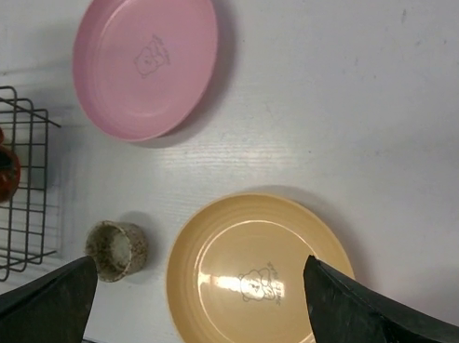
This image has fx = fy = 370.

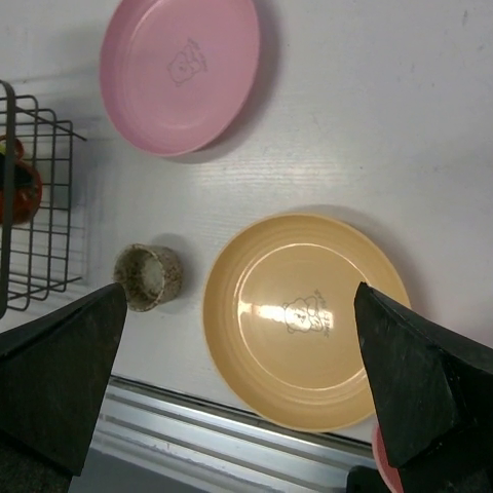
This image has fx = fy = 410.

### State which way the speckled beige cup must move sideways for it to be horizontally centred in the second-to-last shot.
right

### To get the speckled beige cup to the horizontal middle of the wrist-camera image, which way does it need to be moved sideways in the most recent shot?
right

